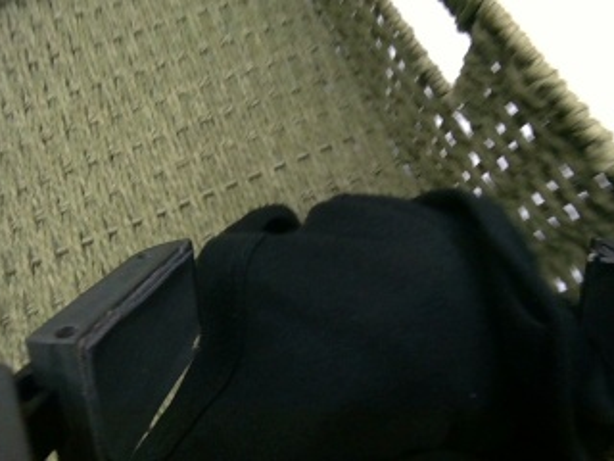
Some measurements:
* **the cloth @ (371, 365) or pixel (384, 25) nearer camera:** cloth @ (371, 365)
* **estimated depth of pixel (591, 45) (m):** 0.244
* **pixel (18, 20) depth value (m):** 0.269
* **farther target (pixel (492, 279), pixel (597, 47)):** pixel (597, 47)
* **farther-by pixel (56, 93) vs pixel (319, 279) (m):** 0.123
